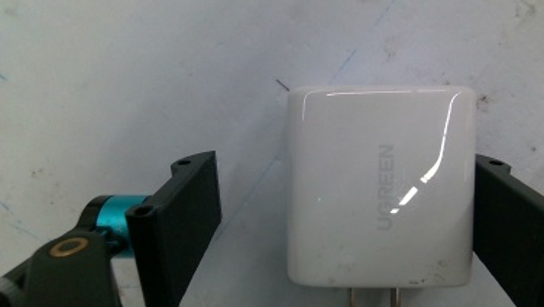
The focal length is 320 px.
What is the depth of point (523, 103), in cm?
10.0
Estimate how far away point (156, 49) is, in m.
0.10
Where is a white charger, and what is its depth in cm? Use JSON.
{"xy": [382, 139], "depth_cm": 7.6}
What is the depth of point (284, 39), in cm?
10.1
